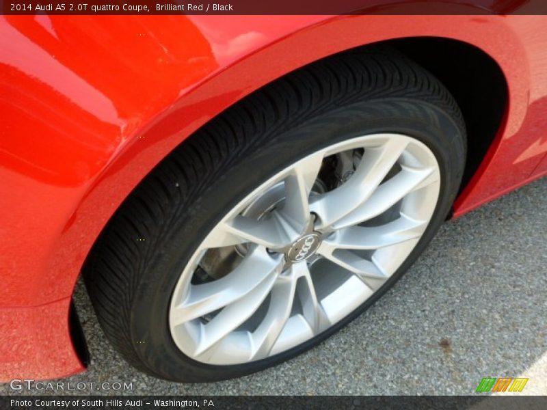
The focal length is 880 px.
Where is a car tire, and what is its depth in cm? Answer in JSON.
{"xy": [247, 167], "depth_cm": 123.3}
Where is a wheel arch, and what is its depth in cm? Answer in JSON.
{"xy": [277, 67], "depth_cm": 114.6}
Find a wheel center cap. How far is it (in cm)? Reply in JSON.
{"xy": [303, 247], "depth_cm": 143.7}
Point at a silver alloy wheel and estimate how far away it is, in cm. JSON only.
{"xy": [304, 250], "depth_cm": 144.5}
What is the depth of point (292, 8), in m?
1.126
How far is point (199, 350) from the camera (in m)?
1.425
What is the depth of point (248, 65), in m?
1.121
